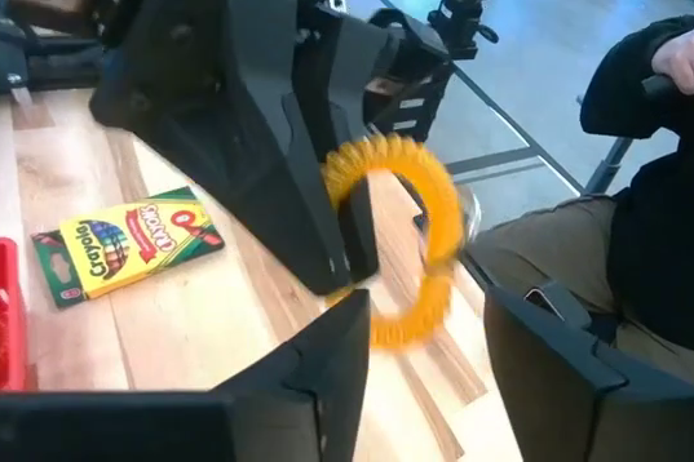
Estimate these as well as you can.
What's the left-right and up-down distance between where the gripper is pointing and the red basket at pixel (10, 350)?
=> 20.3 cm left, 7.1 cm down
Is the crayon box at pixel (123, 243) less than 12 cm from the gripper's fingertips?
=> No
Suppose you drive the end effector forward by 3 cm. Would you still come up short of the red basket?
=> Yes
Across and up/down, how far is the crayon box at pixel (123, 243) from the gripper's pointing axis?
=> 21.6 cm left, 5.9 cm down
